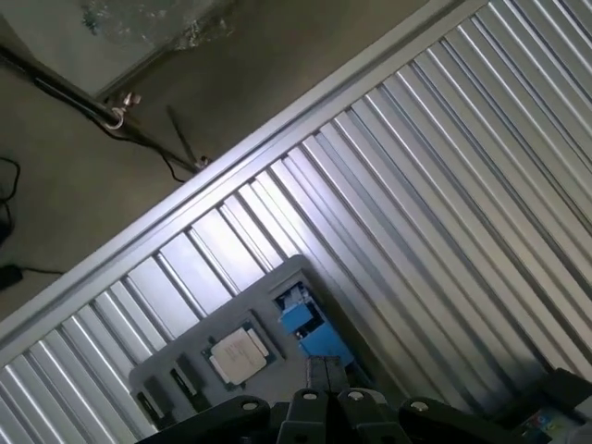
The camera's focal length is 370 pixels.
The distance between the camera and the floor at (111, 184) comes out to 121 centimeters.
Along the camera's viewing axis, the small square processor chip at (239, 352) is 33 centimeters out.
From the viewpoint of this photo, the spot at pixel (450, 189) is 36 centimeters away.
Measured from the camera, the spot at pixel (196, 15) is 108 centimeters away.
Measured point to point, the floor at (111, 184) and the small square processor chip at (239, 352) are 107 centimeters apart.
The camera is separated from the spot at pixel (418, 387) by 35 centimeters.
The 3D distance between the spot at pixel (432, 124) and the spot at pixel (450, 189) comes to 7 centimeters.
